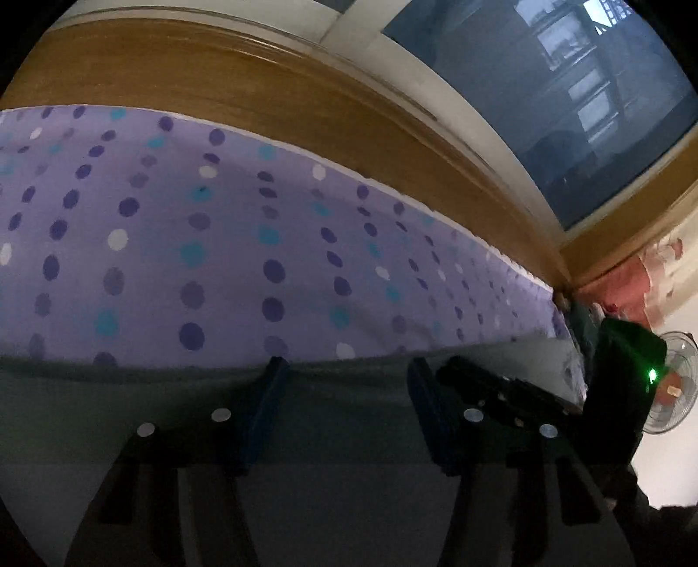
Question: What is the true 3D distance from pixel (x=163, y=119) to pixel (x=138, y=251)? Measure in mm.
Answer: 121

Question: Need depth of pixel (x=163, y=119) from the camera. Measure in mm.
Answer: 140

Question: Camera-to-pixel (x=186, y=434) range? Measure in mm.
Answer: 66

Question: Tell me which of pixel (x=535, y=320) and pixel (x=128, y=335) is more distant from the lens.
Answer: pixel (x=535, y=320)

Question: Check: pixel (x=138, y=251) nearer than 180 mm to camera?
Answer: Yes

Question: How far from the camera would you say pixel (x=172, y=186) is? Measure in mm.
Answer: 138

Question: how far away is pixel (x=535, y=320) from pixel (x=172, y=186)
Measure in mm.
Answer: 594

